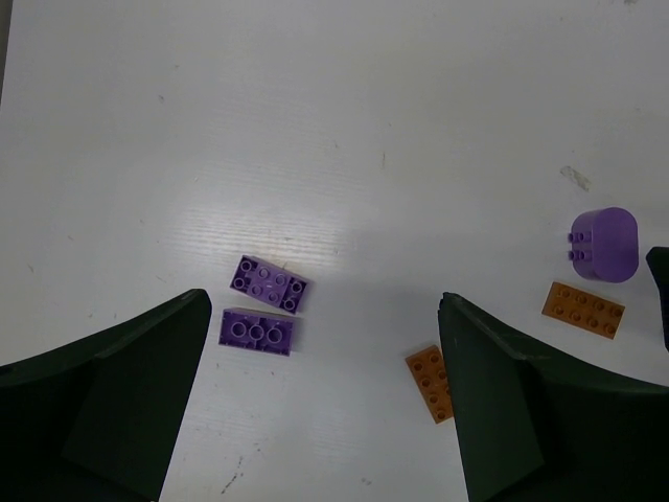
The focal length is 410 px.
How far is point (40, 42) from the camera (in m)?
0.39
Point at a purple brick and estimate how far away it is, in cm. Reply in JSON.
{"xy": [261, 279], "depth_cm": 36.0}
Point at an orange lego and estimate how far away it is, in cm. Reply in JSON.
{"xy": [572, 305], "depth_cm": 36.3}
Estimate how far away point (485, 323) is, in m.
0.11
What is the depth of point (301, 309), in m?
0.38
